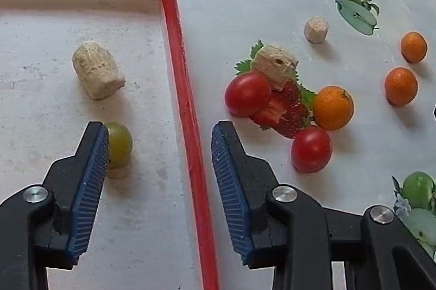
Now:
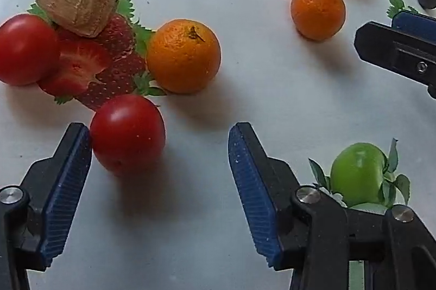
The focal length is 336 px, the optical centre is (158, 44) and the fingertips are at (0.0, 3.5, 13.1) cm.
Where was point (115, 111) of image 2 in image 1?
[311, 134]
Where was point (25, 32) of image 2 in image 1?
[254, 84]
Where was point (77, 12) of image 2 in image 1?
[282, 75]
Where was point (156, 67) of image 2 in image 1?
[320, 113]
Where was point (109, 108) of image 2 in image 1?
[307, 133]
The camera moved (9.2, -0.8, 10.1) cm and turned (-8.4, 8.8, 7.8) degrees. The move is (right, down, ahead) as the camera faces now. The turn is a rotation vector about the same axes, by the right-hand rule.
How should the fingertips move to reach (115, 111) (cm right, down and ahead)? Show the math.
Match in image 1: (311, 134)
Lens distortion: too large to triangulate
Depth ≈ 12.4 cm
Right of the camera = (x − centre x) × depth ÷ focal length = (115 − 158) × 12.4 ÷ 336 = -1.6 cm
Down from the camera = (y − centre y) × depth ÷ focal length = (111 − 44) × 12.4 ÷ 336 = 2.5 cm
Offset = (right, down, depth) − fingertips = (-1.6, 2.5, 12.4) − (0.0, 3.5, 13.1) = (-1.6, -1.0, -0.7) cm
Is that point where the fingertips would close? maybe
